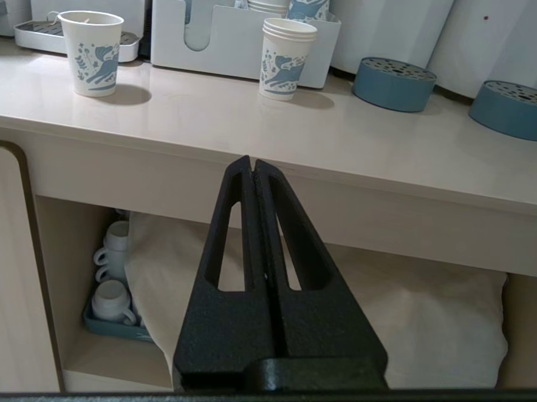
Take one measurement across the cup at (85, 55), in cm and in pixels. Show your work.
True span ≈ 10.9 cm
Edge pixels: (81, 94), (91, 11)
Span in pixels = sqrt((91 - 81)^2 + (94 - 11)^2) = 84 px
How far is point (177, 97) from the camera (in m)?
0.541
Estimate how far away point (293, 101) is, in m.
0.589
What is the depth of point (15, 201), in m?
0.484
